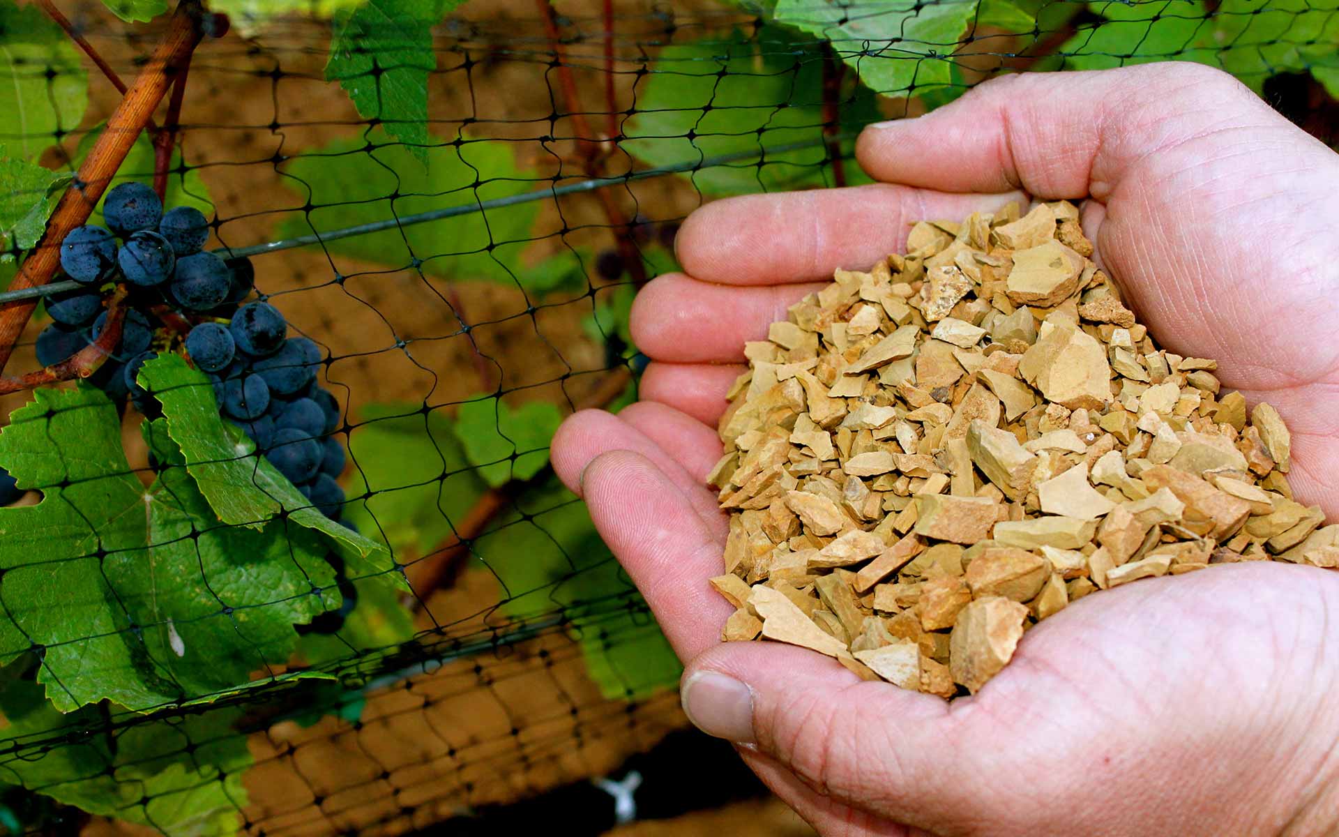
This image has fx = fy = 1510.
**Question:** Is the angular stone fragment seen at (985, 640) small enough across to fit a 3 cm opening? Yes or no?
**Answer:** yes

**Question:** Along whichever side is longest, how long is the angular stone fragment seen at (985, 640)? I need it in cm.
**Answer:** 2.0 cm

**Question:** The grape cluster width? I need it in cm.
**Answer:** 8.2 cm

